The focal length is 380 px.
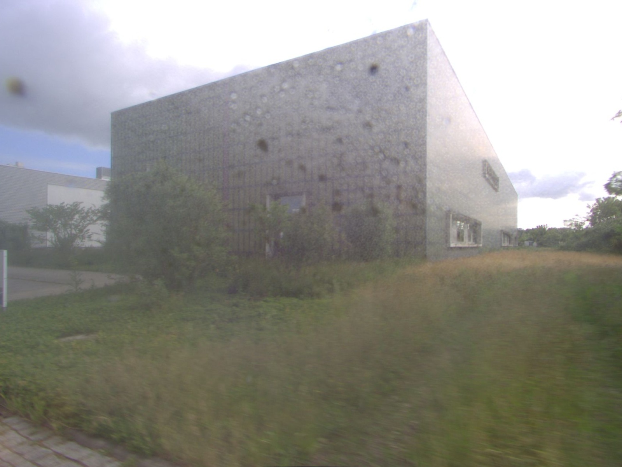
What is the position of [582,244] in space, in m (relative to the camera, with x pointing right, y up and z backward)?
(32.89, -1.28, -46.64)

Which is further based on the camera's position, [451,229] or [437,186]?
[451,229]

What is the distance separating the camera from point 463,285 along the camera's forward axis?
9584 millimetres

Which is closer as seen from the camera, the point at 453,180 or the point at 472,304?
the point at 472,304

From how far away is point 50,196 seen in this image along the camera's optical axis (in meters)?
42.5

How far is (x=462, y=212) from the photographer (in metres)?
23.2

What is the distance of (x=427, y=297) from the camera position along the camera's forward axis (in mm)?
8026

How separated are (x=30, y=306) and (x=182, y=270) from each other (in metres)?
3.03

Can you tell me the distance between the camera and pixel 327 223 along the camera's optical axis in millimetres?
9693

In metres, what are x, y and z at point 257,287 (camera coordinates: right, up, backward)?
(-1.13, -1.09, -8.08)

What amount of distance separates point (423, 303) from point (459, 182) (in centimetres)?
1680

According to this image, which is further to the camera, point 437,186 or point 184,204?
point 437,186

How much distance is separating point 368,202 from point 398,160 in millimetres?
3233

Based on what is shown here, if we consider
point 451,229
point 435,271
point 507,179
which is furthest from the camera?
point 507,179

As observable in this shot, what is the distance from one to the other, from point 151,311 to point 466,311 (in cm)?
590

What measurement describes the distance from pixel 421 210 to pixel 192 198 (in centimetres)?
1056

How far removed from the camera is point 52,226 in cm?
2220

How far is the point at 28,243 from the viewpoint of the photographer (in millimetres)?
25395

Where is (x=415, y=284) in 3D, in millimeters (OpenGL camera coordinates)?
(2689, -1261, -9827)

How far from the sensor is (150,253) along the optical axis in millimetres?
8652

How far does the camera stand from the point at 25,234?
25484mm

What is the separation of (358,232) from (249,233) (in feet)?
29.5

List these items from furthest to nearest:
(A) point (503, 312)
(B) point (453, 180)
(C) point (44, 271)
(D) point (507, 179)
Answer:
(D) point (507, 179), (B) point (453, 180), (C) point (44, 271), (A) point (503, 312)
